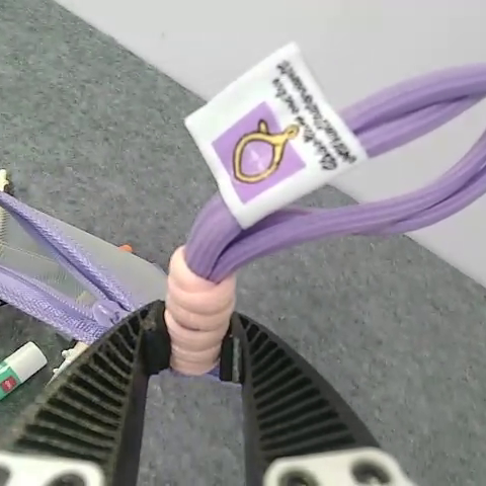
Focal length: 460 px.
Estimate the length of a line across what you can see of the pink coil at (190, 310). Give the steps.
Real size ≈ 1.5 cm
Edge pixels: (166, 309), (231, 314)
Size in pixels = √((231 − 166)² + (314 − 309)²) = 65 px
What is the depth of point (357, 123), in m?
0.081
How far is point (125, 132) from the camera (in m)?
0.464
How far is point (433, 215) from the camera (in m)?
0.096
